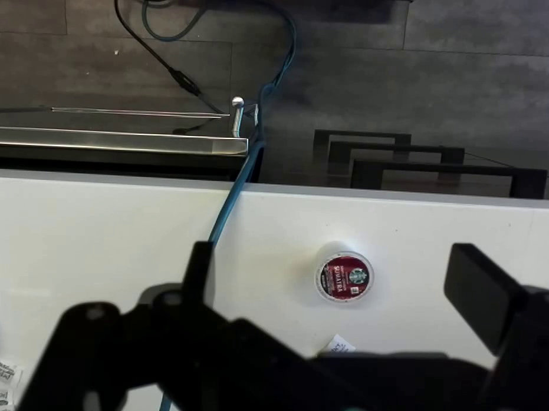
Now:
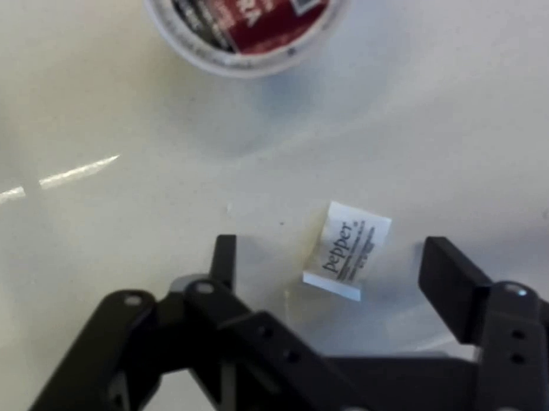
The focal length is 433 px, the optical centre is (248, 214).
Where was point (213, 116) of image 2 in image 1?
[307, 290]
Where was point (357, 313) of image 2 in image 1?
hidden
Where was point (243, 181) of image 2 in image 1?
[308, 314]
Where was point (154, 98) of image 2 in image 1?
[290, 277]
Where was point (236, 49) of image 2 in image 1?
[332, 295]
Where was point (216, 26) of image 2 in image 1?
[329, 288]
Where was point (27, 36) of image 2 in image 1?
[258, 244]
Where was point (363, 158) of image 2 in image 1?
[353, 323]
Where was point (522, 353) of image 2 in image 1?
on the gripper
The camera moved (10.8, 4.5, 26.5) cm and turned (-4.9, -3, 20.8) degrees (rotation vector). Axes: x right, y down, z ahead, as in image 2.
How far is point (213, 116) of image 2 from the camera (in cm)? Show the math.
Match in image 1: (307, 290)
Lens distortion: small
With the camera's turn undone = (307, 290) rotated by (4.9, 3, -20.8) degrees = (346, 224)
Disparity in x = 346 - 213 = 133 px
Pixels from centre = 346 - 248 = 98 px
Depth = (focal length * move right - pixels from centre * move ahead) / disparity = (433 * 10.8 - 98 * 26.5) / 133 = (4676.4 - 2597) / 133 = 2079.4 / 133 = 15.6 cm
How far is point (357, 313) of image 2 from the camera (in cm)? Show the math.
Match in image 1: hidden, so can't triangulate
Depth ~ 18.3 cm
